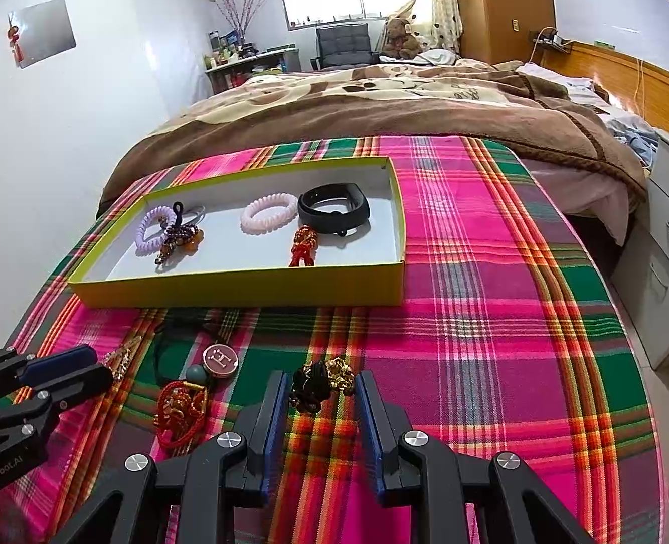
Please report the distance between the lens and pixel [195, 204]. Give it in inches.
Roughly 12.1 inches
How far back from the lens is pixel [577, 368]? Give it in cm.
Roughly 12.8 centimetres
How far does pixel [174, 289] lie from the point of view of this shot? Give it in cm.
Roughly 18.5 centimetres
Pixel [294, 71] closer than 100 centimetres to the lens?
No
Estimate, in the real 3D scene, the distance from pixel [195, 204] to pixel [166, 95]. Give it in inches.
Roughly 84.2 inches
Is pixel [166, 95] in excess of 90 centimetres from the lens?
Yes
